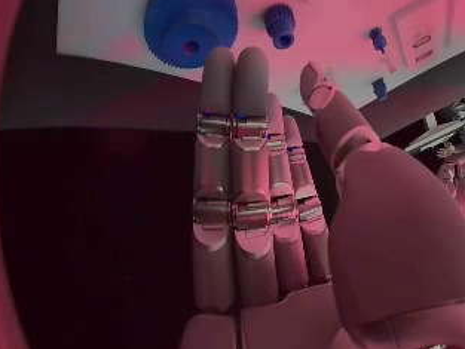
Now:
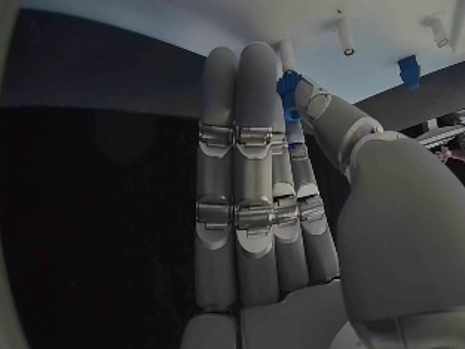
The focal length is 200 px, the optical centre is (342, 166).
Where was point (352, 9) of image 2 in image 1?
[334, 66]
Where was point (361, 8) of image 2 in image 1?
[339, 64]
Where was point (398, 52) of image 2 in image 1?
[369, 79]
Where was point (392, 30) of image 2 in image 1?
[361, 69]
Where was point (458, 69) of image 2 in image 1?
[422, 78]
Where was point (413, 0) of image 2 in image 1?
[368, 53]
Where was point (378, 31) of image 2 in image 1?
[352, 72]
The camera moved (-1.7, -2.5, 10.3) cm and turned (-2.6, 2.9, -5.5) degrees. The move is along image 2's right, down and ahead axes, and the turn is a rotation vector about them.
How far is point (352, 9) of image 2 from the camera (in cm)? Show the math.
Same point in image 1: (334, 66)
Lens distortion: too large to triangulate
Depth by eye ≈ 10.7 cm
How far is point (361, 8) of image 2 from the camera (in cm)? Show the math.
Same point in image 1: (339, 64)
Lens distortion: too large to triangulate
Depth by eye ≈ 10.8 cm
